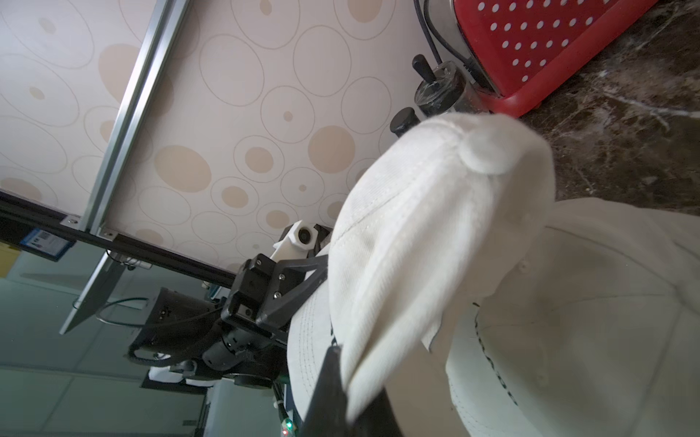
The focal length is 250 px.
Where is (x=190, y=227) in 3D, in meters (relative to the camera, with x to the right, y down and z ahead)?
(-0.392, 0.024, 0.604)

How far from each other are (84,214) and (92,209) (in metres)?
0.022

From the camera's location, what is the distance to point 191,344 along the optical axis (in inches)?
10.19

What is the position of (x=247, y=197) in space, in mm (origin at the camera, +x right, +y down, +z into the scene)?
(-240, -44, 578)

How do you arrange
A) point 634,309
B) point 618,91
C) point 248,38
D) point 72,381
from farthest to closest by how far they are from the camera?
point 72,381 > point 248,38 > point 618,91 > point 634,309

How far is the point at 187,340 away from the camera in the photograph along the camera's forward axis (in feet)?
0.845

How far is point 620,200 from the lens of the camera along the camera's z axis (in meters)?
0.215

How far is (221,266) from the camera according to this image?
0.700 m

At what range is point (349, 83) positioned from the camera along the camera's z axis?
465mm

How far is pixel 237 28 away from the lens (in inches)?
15.42

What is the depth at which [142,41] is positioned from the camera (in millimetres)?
382

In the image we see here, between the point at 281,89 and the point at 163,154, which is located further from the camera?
the point at 163,154

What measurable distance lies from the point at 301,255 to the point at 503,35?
333mm

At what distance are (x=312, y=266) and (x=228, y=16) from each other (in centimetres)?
39.4

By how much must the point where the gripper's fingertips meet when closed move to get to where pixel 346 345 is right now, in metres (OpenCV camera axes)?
(-0.001, -0.015, -0.022)

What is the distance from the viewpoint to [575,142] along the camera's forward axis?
26.5 centimetres

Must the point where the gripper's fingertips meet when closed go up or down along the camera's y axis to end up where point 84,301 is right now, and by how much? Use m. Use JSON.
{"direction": "down", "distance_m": 0.175}

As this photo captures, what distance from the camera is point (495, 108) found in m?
0.331

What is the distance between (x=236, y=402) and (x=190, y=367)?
0.387m

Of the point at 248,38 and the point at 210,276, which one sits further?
the point at 210,276

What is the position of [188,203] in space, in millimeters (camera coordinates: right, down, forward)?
(-369, -30, 562)

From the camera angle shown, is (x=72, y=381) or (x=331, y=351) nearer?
(x=331, y=351)

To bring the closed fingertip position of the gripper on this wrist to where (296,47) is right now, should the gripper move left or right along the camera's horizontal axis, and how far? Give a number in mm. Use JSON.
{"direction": "left", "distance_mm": 89}

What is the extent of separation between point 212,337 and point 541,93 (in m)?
0.464

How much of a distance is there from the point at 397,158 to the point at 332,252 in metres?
0.041

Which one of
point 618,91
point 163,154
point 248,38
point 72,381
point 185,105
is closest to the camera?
point 618,91

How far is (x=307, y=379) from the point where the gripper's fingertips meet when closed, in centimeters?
11.5
